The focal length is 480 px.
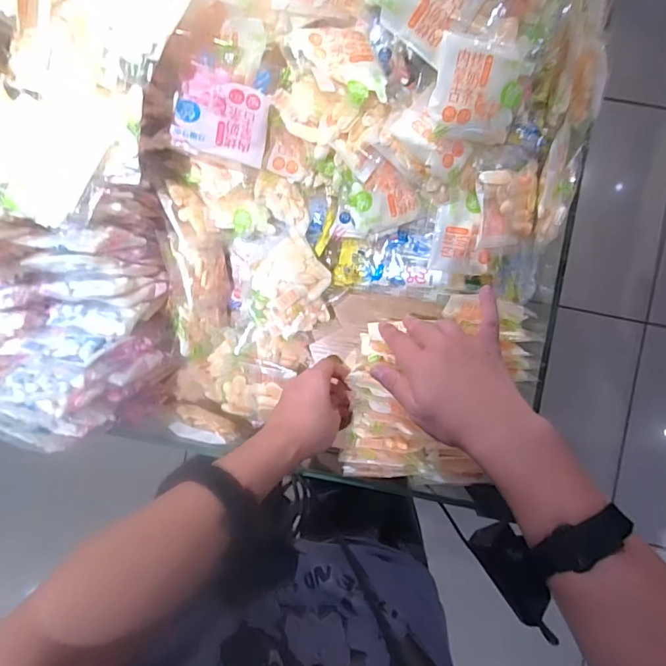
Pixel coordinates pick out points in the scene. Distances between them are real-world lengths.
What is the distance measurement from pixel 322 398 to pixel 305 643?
20.7 cm

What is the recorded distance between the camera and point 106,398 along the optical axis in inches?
18.79

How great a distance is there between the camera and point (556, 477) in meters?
0.338

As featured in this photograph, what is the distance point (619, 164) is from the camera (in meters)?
1.380

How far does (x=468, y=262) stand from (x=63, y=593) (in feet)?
1.435

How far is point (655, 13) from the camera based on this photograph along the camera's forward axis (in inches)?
57.22

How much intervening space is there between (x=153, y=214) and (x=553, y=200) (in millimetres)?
404

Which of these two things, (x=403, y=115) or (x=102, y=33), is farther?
(x=403, y=115)

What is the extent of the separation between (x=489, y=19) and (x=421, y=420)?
0.340m

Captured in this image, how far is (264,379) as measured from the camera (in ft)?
1.801

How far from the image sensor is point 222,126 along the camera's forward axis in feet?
1.422

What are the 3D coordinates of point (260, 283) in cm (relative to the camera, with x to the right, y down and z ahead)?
(-8.1, -5.6, 53.5)

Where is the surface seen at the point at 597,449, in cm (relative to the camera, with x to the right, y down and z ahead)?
(74.8, 32.8, 135.0)

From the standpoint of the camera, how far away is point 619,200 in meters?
1.396

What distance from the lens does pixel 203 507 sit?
1.181 ft

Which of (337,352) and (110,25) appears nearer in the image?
(110,25)

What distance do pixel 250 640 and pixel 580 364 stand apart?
127.5 cm

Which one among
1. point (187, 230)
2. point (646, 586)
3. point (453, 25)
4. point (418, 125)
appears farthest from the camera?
point (187, 230)

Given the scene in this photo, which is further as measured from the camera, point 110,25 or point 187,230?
point 187,230

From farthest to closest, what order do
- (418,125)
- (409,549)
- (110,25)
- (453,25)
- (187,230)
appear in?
(409,549) > (187,230) > (418,125) > (453,25) > (110,25)

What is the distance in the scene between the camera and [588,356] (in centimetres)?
135.5

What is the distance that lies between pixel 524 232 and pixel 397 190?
0.142m

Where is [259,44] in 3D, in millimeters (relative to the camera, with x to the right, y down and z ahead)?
(-64, -250, 415)
